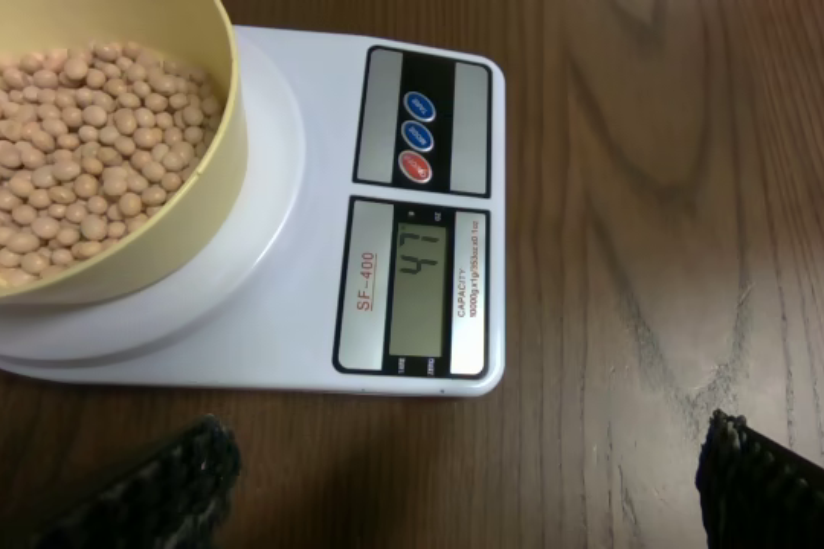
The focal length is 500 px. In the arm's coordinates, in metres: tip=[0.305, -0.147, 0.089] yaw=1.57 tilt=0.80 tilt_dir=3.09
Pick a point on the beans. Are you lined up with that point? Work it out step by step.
Beans: at (74, 153)
Where the gripper would land if lowered vertically: (456, 450)
Error right in the image ≈ -0.127 m
Error up in the image ≈ 0.090 m
Image right, in the arm's axes = (cos(yaw), sin(yaw)) = (cos(1.57), sin(1.57)) = (0.001, 1.000)
Image up, in the arm's axes = (-sin(yaw), cos(yaw)) = (-1.000, 0.001)
Move = error right × image right + error up × image up = -0.127 × (0.001, 1.000) + 0.090 × (-1.000, 0.001) = (-0.090, -0.127) m
Goal = tip + move = (0.305, -0.147) + (-0.090, -0.127) = (0.215, -0.274) m
Distance to move = √((-0.090)² + (-0.127)²) = 0.156 m
Lined up (within 0.02 m)? 0.156 ≥ 0.02, so no
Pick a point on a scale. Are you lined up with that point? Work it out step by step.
Scale: at (301, 138)
Where the gripper would land if lowered vertically: (456, 450)
Error right in the image ≈ -0.061 m
Error up in the image ≈ 0.110 m
Image right, in the arm's axes = (cos(yaw), sin(yaw)) = (cos(1.57), sin(1.57)) = (0.001, 1.000)
Image up, in the arm's axes = (-sin(yaw), cos(yaw)) = (-1.000, 0.001)
Move = error right × image right + error up × image up = -0.061 × (0.001, 1.000) + 0.110 × (-1.000, 0.001) = (-0.110, -0.061) m
Goal = tip + move = (0.305, -0.147) + (-0.110, -0.061) = (0.195, -0.208) m
Distance to move = √((-0.110)² + (-0.061)²) = 0.126 m
Lined up (within 0.02 m)? 0.126 ≥ 0.02, so no
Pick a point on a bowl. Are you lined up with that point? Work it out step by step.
Bowl: at (174, 229)
Where the gripper would land if lowered vertically: (456, 450)
Error right in the image ≈ -0.079 m
Error up in the image ≈ 0.056 m
Image right, in the arm's axes = (cos(yaw), sin(yaw)) = (cos(1.57), sin(1.57)) = (0.001, 1.000)
Image up, in the arm's axes = (-sin(yaw), cos(yaw)) = (-1.000, 0.001)
Move = error right × image right + error up × image up = -0.079 × (0.001, 1.000) + 0.056 × (-1.000, 0.001) = (-0.056, -0.079) m
Goal = tip + move = (0.305, -0.147) + (-0.056, -0.079) = (0.249, -0.226) m
Distance to move = √((-0.056)² + (-0.079)²) = 0.097 m
Lined up (within 0.02 m)? 0.097 ≥ 0.02, so no
